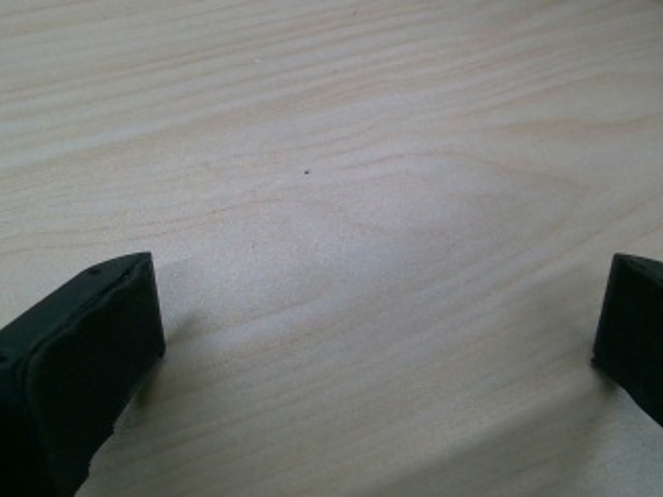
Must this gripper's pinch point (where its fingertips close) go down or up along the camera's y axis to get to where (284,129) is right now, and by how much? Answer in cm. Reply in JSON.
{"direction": "up", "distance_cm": 4.0}

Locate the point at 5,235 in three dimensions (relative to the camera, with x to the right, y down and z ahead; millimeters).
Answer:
(-80, -3, 111)

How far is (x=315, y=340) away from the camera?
9.7cm

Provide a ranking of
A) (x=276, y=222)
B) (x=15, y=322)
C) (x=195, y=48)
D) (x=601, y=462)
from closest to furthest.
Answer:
(x=15, y=322), (x=601, y=462), (x=276, y=222), (x=195, y=48)

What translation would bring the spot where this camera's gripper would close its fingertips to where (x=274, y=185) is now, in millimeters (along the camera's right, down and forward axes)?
(-26, -24, 2)

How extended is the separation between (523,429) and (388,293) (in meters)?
0.039

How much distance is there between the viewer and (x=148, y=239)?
0.109 metres

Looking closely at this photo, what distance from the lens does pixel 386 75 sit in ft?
0.432

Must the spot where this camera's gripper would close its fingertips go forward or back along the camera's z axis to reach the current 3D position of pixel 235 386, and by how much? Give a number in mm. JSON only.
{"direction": "back", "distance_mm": 20}

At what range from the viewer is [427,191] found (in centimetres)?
11.3

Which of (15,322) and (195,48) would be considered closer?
(15,322)

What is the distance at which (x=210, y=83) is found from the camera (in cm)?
13.2

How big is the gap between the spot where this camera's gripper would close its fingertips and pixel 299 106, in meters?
0.054

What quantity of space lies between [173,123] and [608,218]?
0.117m

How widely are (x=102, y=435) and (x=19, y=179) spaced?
0.267ft

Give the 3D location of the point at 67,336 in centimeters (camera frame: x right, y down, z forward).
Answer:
(-3.7, 1.2, 6.3)

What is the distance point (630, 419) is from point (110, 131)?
0.469ft

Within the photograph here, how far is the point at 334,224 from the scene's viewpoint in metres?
0.110

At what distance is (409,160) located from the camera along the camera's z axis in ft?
0.387

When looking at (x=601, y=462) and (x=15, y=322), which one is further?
(x=601, y=462)

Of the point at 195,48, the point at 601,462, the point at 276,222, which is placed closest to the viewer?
the point at 601,462

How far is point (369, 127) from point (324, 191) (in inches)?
0.95

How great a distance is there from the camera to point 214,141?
122 millimetres

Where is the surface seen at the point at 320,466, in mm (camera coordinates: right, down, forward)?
(-2, 42, 86)

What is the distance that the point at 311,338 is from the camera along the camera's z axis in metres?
0.098

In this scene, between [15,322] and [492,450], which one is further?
[492,450]

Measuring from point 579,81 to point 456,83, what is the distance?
3.6 centimetres
